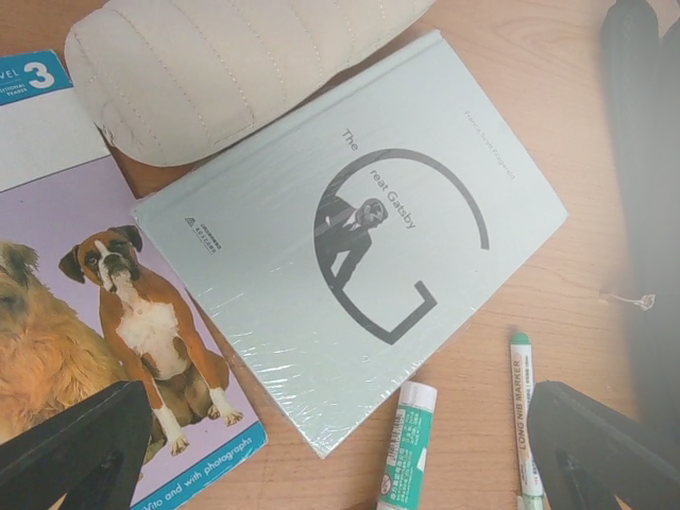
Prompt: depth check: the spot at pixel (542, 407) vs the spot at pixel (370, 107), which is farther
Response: the spot at pixel (370, 107)

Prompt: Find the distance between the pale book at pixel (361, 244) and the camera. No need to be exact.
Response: 221mm

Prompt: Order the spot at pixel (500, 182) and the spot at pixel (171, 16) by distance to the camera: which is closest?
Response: the spot at pixel (171, 16)

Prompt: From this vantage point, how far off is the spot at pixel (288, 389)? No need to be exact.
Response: 199mm

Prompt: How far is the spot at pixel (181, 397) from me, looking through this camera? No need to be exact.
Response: 195mm

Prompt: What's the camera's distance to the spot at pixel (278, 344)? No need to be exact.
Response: 201mm

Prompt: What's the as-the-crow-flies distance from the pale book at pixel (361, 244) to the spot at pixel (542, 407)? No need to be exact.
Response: 144mm

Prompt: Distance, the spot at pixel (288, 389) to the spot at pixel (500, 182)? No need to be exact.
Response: 175mm

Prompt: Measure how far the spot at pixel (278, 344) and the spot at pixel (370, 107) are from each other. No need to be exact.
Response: 141mm

